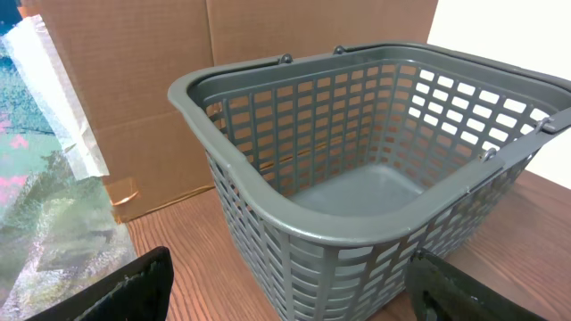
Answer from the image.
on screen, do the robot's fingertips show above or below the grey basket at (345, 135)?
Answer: Below
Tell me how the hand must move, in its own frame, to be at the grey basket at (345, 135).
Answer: 10.4 cm right, 11.7 cm down and 42.1 cm forward
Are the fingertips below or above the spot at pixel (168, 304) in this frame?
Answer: Above
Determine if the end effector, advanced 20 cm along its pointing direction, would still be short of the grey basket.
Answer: Yes
